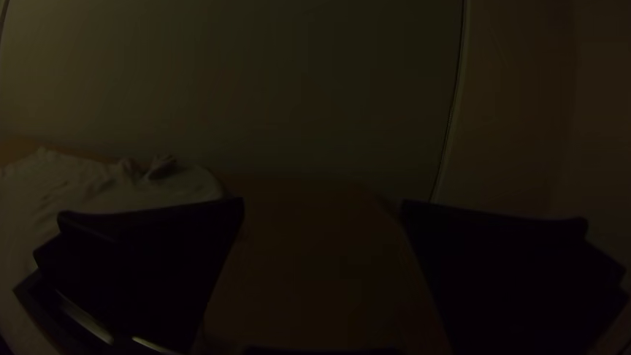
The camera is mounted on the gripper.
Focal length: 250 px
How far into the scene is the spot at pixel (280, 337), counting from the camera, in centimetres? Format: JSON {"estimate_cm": 19.2}
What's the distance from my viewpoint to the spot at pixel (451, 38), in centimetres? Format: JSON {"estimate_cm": 55.8}
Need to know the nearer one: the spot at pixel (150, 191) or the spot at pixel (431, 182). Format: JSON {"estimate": "spot at pixel (150, 191)"}
